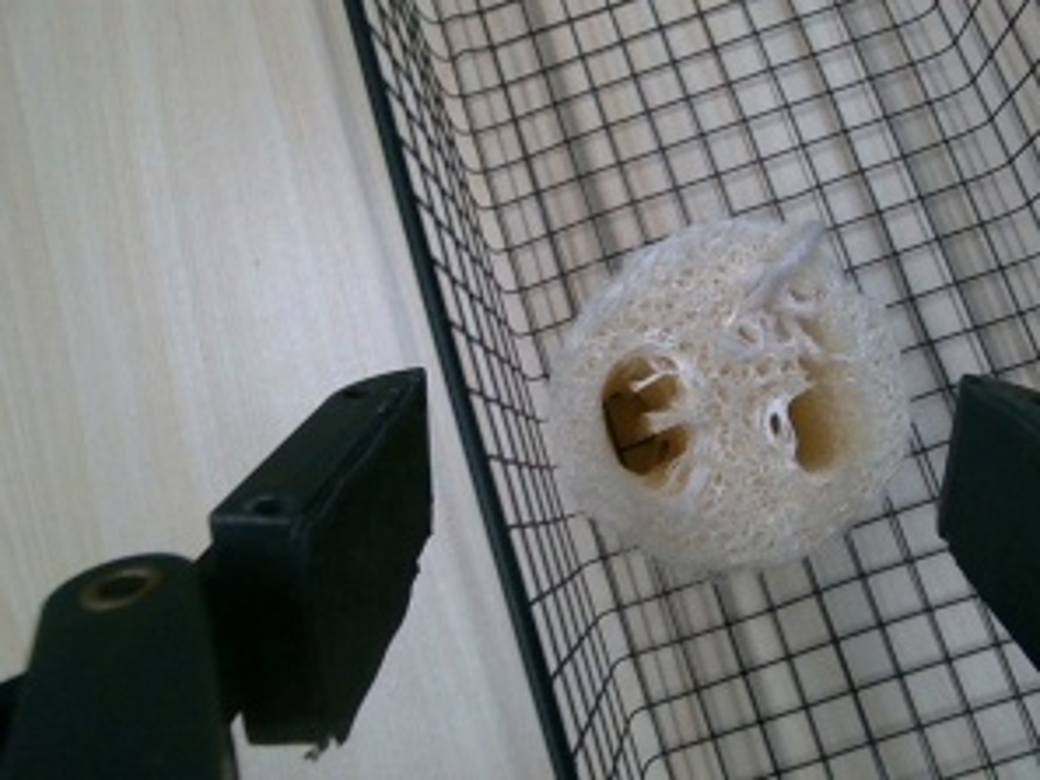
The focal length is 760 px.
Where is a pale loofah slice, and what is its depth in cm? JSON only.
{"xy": [730, 396], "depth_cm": 13.0}
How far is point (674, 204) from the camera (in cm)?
22.3
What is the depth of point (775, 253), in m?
0.126
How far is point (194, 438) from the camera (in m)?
0.225
